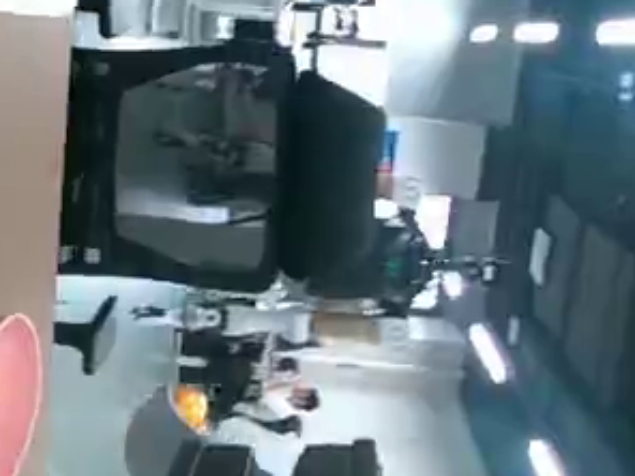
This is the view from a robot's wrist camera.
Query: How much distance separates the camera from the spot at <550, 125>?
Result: ~672 centimetres
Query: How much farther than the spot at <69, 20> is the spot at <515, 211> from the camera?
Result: ~604 centimetres
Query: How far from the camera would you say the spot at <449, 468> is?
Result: ~701 centimetres
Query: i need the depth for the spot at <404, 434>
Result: ~710 centimetres
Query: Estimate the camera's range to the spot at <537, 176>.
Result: ~681 centimetres
